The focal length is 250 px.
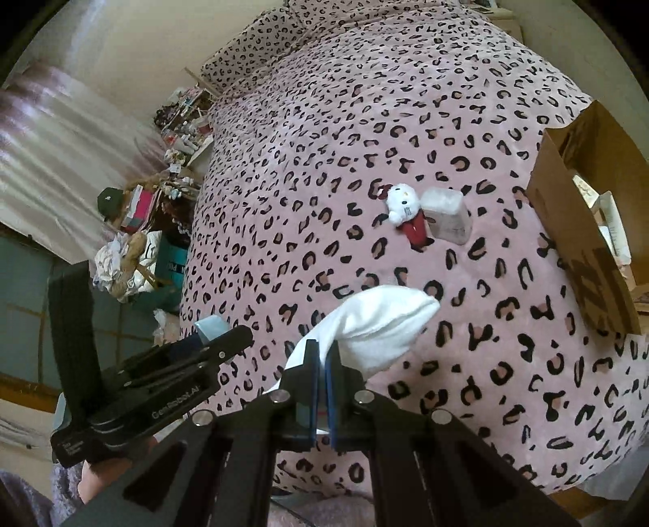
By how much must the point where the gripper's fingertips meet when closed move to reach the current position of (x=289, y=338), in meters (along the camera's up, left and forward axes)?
(-0.079, 0.061, 0.349)

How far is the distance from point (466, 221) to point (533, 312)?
0.165 meters

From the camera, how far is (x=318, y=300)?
45.8cm

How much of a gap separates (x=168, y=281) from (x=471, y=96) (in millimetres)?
1445

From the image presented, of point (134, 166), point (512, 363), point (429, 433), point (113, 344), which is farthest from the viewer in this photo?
point (134, 166)

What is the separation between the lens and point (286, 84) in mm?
840

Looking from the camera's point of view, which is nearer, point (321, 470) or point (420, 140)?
point (321, 470)

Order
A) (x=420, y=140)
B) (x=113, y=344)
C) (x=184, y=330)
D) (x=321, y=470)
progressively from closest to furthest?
1. (x=321, y=470)
2. (x=420, y=140)
3. (x=184, y=330)
4. (x=113, y=344)

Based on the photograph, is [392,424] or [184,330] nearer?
[392,424]

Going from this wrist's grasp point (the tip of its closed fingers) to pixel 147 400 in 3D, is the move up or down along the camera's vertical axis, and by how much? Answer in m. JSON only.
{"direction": "down", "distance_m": 0.026}

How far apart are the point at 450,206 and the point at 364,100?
1.530ft

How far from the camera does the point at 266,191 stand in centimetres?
65.5

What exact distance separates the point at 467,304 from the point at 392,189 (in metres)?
0.213

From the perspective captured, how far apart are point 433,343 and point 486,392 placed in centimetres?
11.4

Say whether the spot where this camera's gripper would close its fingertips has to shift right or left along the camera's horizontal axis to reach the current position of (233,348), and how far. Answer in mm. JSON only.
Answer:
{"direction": "left", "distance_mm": 67}

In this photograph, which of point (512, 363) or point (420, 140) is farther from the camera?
point (420, 140)

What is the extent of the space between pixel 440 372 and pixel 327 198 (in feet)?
1.297

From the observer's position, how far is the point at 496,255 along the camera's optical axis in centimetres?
29.4

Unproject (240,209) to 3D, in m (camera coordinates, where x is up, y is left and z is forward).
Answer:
(0.214, 0.241, 0.707)

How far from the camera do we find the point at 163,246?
1.133m

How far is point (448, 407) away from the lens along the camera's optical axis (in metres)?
0.294

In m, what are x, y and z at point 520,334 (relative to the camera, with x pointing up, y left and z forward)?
(-0.076, -0.279, 0.258)

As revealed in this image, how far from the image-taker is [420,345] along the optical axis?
13.40 inches

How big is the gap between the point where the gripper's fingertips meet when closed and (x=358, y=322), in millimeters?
24

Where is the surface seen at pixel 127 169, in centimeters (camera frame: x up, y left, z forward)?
(75.9, 132.3, 120.2)

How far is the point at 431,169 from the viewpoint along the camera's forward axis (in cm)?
38.3

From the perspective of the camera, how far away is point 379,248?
0.410 m
